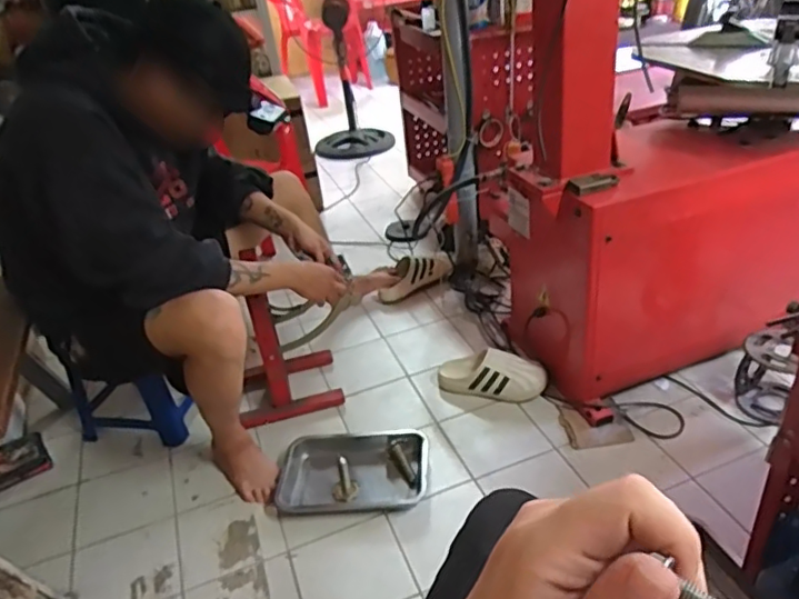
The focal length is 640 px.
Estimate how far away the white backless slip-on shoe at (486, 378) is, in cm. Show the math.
Edge pixels: (440, 365), (548, 382)
Actual size across the line of sight: about 26.8 cm
Size in the image = sqrt((548 - 440)^2 + (382 - 365)^2) = 109 px
Depth = focal length * actual size / size in the image = 640 * 26.8 / 109 = 157.4 cm
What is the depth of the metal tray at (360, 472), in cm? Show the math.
Edge pixels: (278, 476), (427, 469)
Actual size across the line of sight: about 32.7 cm
Size in the image = sqrt((427 - 278)^2 + (476 - 469)^2) = 149 px
Depth = focal length * actual size / size in the image = 640 * 32.7 / 149 = 140.5 cm
